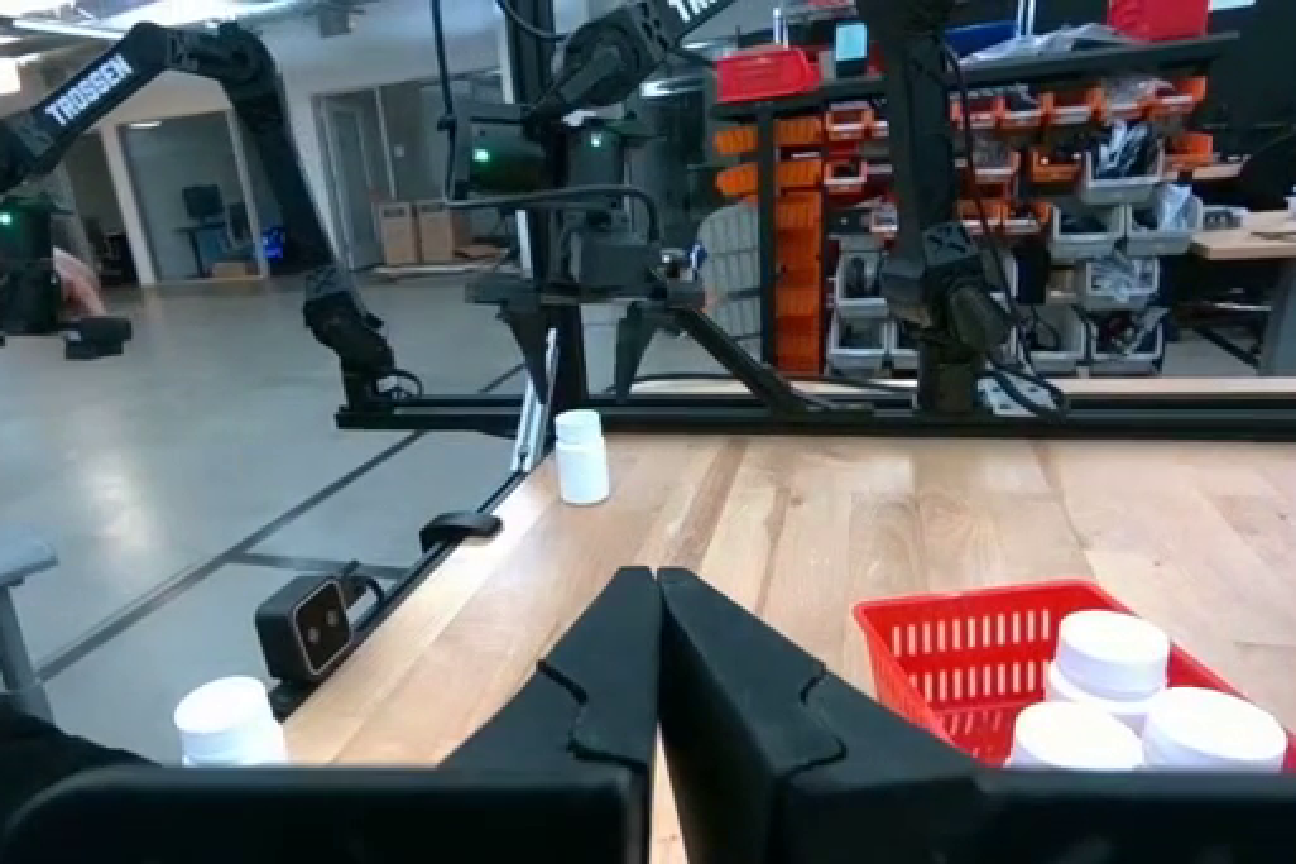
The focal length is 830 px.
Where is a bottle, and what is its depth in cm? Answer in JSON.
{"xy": [579, 438], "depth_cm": 65.0}
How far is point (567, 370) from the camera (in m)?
0.823
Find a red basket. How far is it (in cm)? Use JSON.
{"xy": [961, 645], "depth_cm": 38.1}
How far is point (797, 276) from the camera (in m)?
2.886
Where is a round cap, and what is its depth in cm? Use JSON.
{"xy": [1112, 653], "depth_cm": 30.6}
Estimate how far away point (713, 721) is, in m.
0.076
